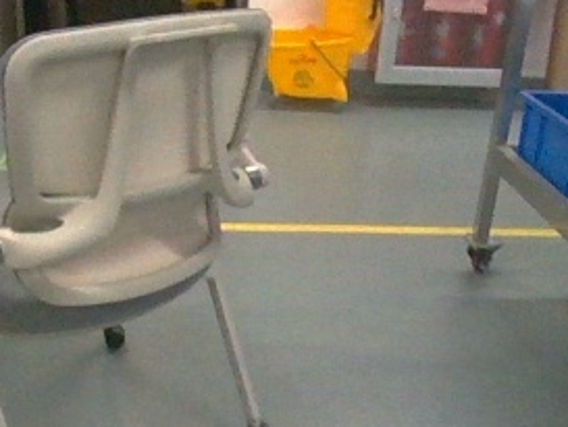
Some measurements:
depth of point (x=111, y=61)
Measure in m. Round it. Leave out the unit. 1.1
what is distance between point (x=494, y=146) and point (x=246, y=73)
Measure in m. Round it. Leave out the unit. 1.2
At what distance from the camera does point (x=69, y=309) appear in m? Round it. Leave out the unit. 1.3
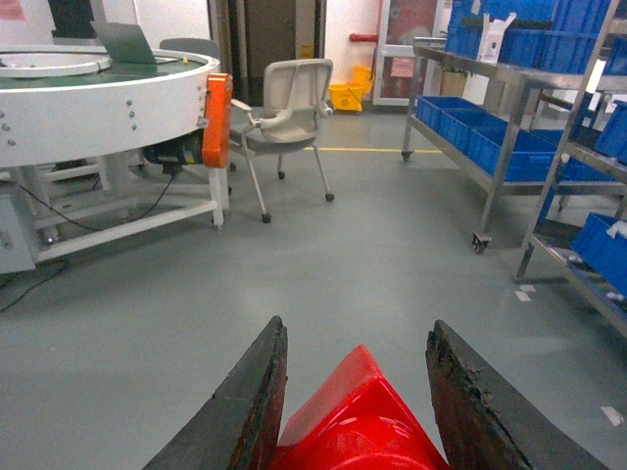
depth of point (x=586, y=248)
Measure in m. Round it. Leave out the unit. 1.6
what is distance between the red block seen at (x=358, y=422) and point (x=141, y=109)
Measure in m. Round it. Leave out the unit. 1.7
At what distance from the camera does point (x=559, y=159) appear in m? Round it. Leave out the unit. 1.6
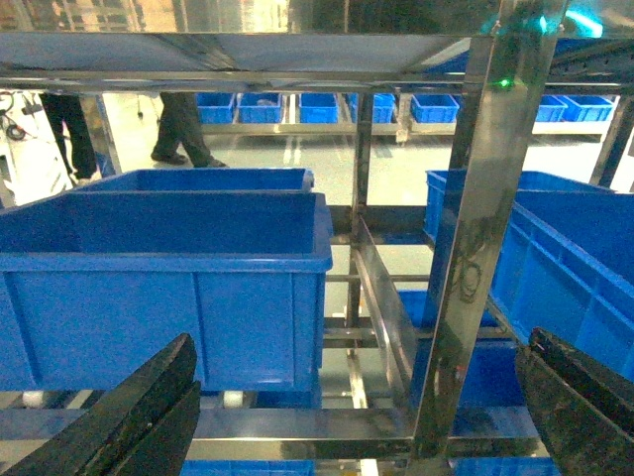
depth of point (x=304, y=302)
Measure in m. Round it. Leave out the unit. 0.4
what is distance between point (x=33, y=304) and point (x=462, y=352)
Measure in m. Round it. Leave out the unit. 0.4
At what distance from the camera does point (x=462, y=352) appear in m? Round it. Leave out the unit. 0.4
